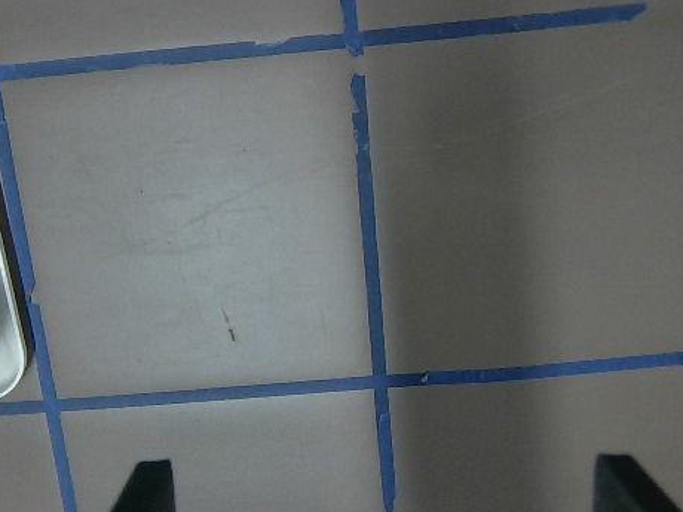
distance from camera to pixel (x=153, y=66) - 0.442 m
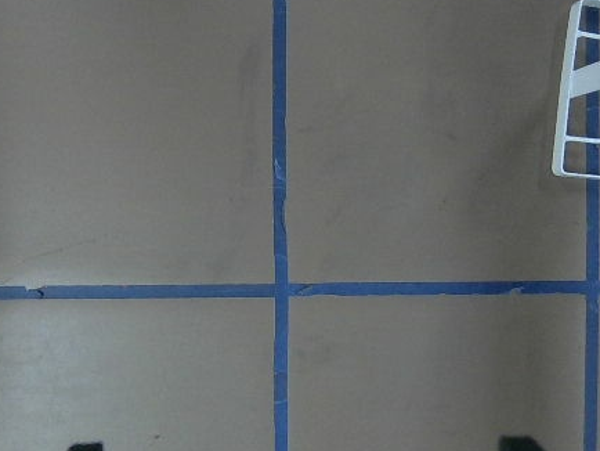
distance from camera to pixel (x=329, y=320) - 0.489 m
